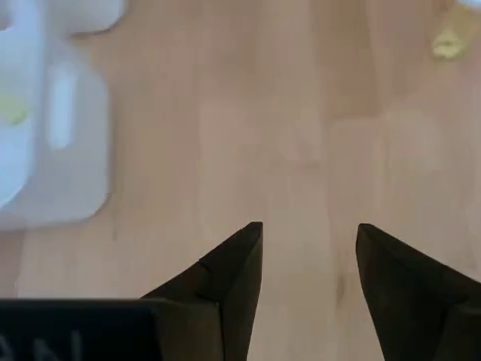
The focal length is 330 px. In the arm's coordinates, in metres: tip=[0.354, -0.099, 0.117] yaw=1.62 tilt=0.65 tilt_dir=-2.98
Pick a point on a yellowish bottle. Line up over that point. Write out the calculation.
Yellowish bottle: at (469, 14)
Spot straight below the gripper: (311, 261)
Offset right in the image ≈ 0.106 m
Offset up in the image ≈ 0.150 m
Image right, in the arm's axes = (cos(yaw), sin(yaw)) = (cos(1.62), sin(1.62)) = (-0.049, 0.999)
Image up, in the arm's axes = (-sin(yaw), cos(yaw)) = (-0.999, -0.049)
Move = offset right × image right + offset up × image up = 0.106 × (-0.049, 0.999) + 0.150 × (-0.999, -0.049) = (-0.155, 0.099) m
Goal = tip + move = (0.354, -0.099) + (-0.155, 0.099) = (0.199, 0.000) m
Length of the move = √((-0.155)² + 0.099²) = 0.184 m
Lined up before the move (within 0.02 m)? 0.184 ≥ 0.02, so no
